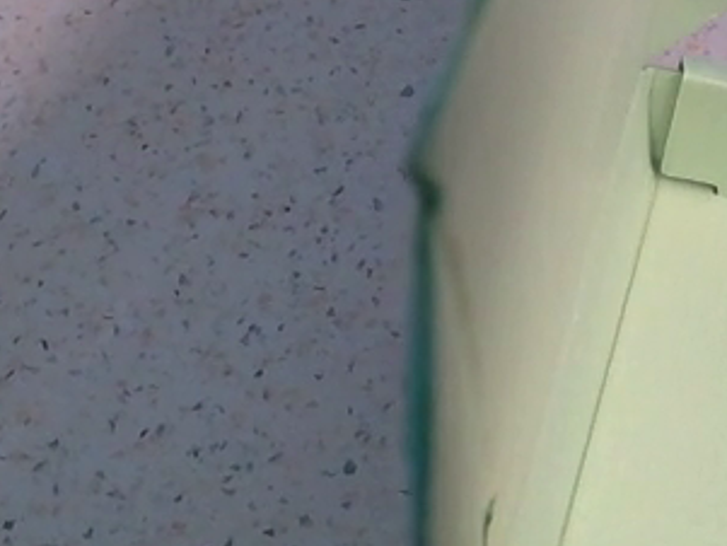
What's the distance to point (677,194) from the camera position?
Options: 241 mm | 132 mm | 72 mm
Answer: 241 mm
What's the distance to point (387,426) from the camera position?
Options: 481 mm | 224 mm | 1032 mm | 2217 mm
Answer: 224 mm
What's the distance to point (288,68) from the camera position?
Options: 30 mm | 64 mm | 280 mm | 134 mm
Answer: 280 mm
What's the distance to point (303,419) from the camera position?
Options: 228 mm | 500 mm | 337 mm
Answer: 228 mm
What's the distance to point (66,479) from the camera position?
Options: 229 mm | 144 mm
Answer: 229 mm
